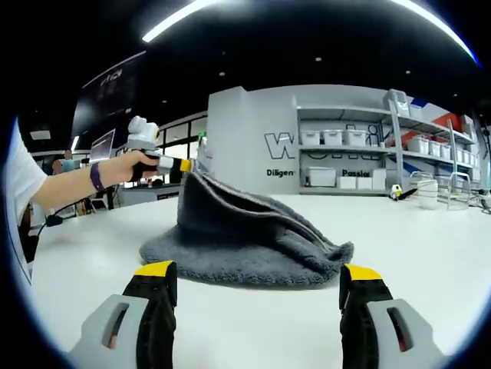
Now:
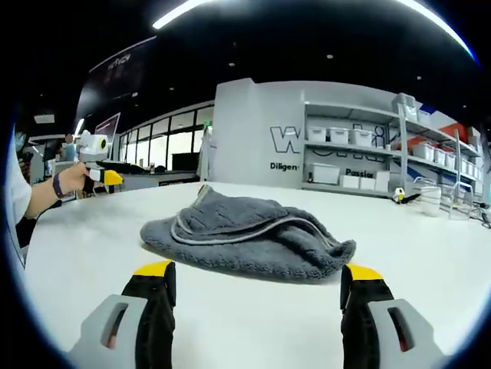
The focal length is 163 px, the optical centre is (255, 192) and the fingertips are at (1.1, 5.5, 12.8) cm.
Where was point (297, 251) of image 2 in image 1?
[296, 259]
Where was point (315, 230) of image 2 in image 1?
[313, 235]
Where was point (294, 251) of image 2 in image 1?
[295, 260]
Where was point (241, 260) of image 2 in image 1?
[243, 273]
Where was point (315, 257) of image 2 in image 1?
[316, 263]
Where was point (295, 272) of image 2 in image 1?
[298, 280]
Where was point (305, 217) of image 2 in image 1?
[302, 221]
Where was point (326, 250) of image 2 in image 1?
[325, 254]
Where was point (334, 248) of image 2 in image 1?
[333, 252]
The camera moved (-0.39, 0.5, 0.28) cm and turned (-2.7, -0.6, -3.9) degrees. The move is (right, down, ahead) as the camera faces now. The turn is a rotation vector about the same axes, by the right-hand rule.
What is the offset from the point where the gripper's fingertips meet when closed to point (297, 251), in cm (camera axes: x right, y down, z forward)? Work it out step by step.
Same point in image 1: (296, 259)
Lens distortion: small
Without the rotation = (296, 259) rotated by (2.7, 0.6, 3.9) degrees = (293, 253)
Disparity in x = 293 − 297 = -4 px, too small to triangulate
Depth ≈ 20.2 cm
Right of the camera ≈ 5.6 cm
Down from the camera ≈ 7.9 cm
Offset = (right, down, depth) − fingertips = (5.6, 7.9, 20.2) − (1.1, 5.5, 12.8) = (4.5, 2.4, 7.4) cm
Between the fingers? no
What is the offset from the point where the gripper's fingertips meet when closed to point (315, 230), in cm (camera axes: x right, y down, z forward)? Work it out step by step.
Same point in image 1: (313, 235)
Lens distortion: small
Without the rotation = (313, 235) rotated by (2.7, 0.6, 3.9) degrees = (311, 231)
Disparity in x = 311 − 315 = -4 px, too small to triangulate
Depth ≈ 24.6 cm
Right of the camera ≈ 9.8 cm
Down from the camera ≈ 6.2 cm
Offset = (right, down, depth) − fingertips = (9.8, 6.2, 24.6) − (1.1, 5.5, 12.8) = (8.7, 0.7, 11.8) cm
Between the fingers? no
